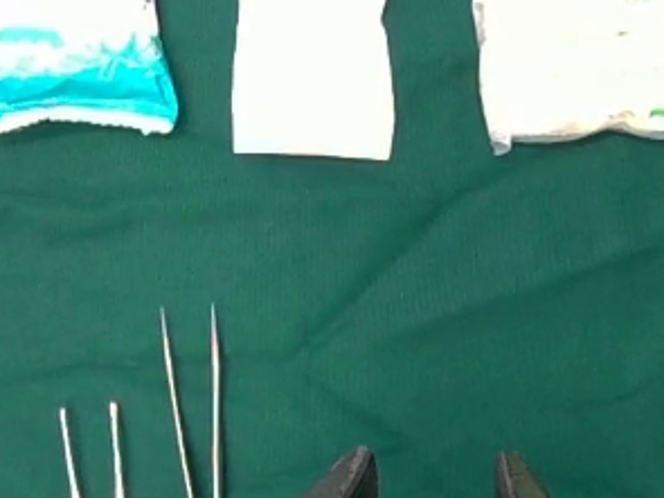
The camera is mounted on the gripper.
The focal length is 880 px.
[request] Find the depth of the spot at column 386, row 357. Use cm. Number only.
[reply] 30.4
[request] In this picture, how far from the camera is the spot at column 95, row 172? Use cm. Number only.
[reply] 30.8
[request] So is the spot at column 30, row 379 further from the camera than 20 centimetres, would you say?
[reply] Yes
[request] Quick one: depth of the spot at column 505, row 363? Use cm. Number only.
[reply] 30.5
